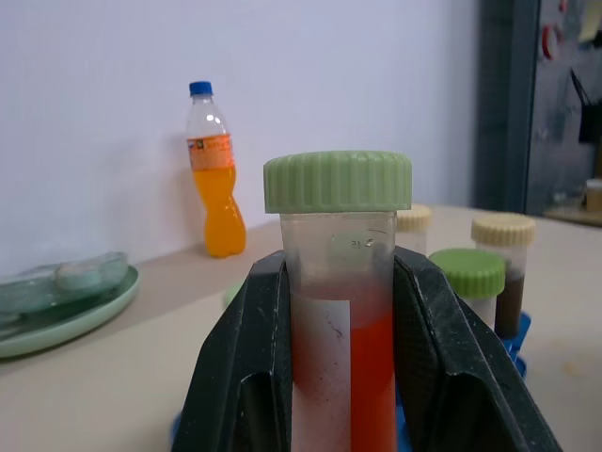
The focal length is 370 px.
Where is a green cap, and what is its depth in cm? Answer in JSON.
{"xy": [333, 181], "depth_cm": 7.1}
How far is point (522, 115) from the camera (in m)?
0.983
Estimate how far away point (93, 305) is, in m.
0.385
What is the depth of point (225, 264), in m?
0.525
